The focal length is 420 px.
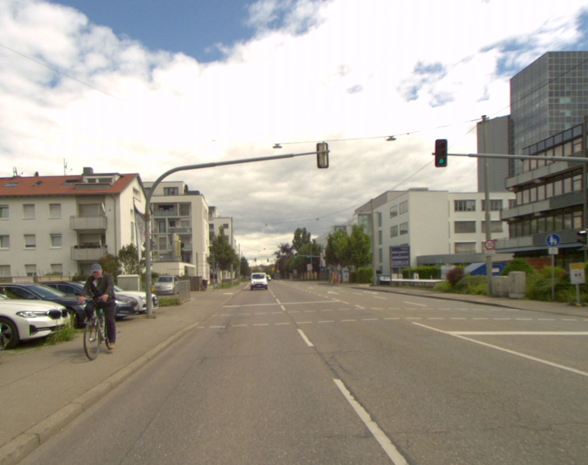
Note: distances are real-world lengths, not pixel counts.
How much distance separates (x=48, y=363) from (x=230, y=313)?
11.8 m

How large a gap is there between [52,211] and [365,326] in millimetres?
33646

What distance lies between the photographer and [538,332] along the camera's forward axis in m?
12.0

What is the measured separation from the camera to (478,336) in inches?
426

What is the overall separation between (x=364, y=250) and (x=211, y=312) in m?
45.9

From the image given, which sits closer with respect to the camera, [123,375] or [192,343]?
[123,375]

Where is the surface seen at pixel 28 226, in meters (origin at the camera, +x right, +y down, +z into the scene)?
(-23.89, -0.53, 35.60)

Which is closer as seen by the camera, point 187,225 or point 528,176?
point 528,176

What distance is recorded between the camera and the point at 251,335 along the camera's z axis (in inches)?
461

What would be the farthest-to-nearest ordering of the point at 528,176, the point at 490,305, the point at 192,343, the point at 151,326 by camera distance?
the point at 528,176
the point at 490,305
the point at 151,326
the point at 192,343

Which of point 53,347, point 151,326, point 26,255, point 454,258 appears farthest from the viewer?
point 454,258

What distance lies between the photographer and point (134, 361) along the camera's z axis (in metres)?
7.66

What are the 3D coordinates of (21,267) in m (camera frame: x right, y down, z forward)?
(-25.34, 3.27, 36.30)

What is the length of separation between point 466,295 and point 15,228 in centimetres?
3801

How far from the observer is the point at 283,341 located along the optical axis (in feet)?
35.2

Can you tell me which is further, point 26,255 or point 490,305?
point 26,255

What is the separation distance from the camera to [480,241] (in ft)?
250

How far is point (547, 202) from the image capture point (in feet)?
156

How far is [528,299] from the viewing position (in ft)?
72.0

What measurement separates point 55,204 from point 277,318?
29.6m

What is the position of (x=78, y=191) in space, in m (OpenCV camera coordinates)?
(-19.50, -3.62, 36.45)

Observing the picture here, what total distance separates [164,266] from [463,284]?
37.3 m

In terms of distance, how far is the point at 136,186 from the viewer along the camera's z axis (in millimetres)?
42022
